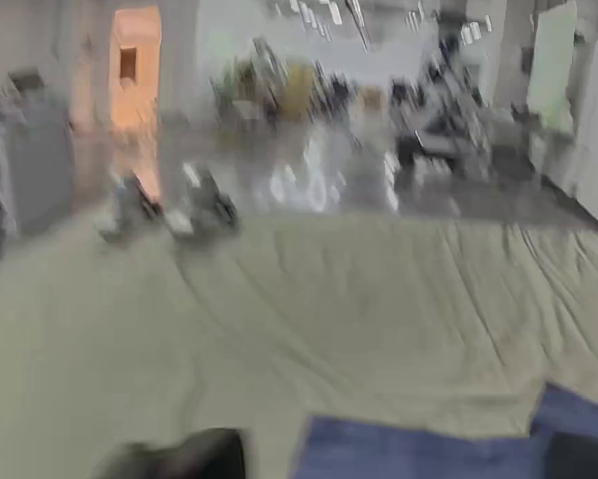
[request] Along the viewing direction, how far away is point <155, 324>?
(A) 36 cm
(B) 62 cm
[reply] (B) 62 cm
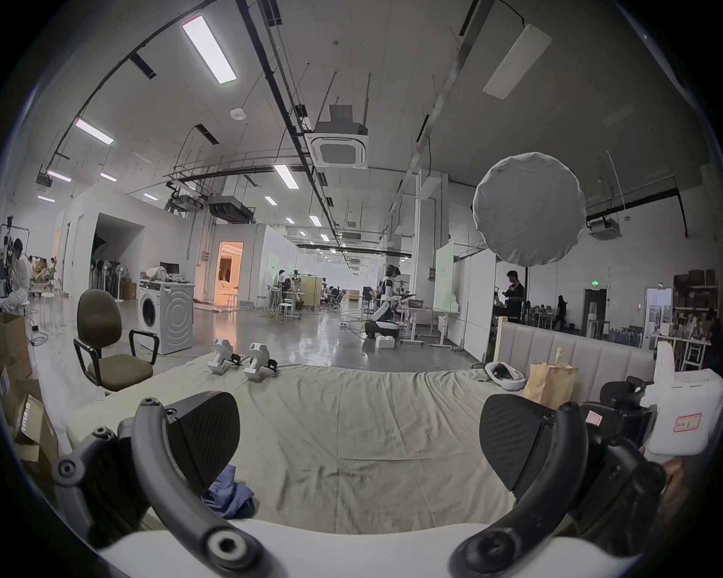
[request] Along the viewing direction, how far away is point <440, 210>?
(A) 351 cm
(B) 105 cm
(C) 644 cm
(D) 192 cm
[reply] (C) 644 cm
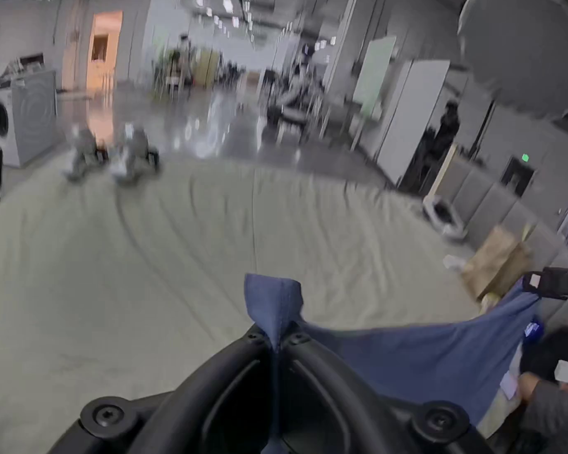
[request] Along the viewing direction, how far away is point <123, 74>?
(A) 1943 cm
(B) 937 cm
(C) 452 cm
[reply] (C) 452 cm
